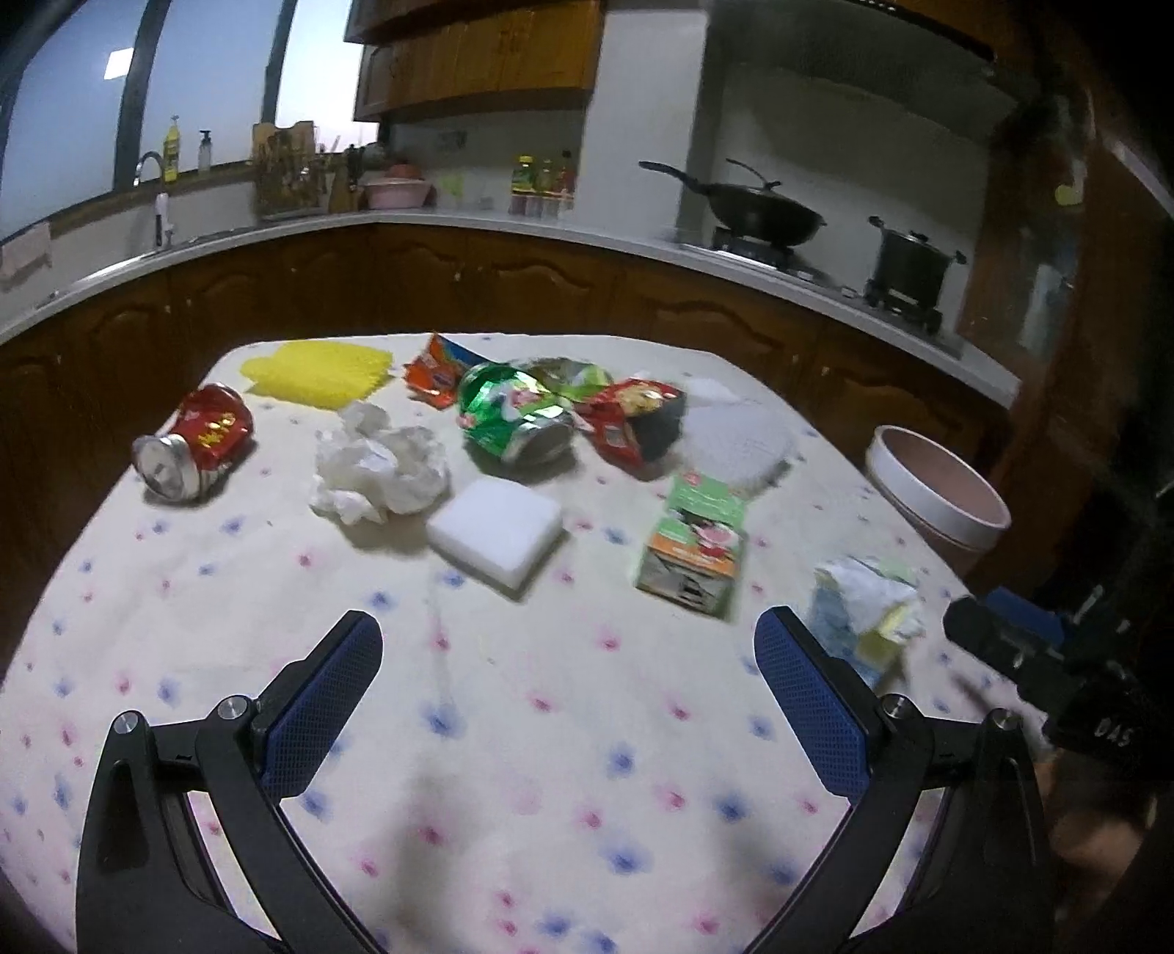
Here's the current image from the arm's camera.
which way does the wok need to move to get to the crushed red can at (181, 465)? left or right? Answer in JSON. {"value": "left"}
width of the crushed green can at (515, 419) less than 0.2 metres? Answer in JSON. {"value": true}
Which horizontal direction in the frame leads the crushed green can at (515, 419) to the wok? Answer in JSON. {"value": "right"}
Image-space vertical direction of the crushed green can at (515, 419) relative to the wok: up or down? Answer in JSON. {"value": "down"}
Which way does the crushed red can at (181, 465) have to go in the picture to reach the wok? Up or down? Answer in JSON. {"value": "up"}
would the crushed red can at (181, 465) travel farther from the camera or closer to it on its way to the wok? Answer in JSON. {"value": "farther"}
